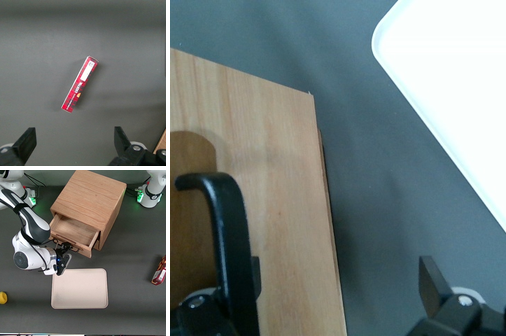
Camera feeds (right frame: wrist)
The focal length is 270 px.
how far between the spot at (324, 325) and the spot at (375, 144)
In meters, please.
approx 0.232 meters

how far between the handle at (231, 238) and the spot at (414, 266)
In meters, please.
approx 0.285 meters

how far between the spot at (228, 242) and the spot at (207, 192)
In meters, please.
approx 0.023 meters

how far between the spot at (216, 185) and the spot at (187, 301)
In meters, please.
approx 0.044 meters

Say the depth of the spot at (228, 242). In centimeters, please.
Somewhere near 11.1 centimeters.

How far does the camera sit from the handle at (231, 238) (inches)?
4.4 inches from the camera.

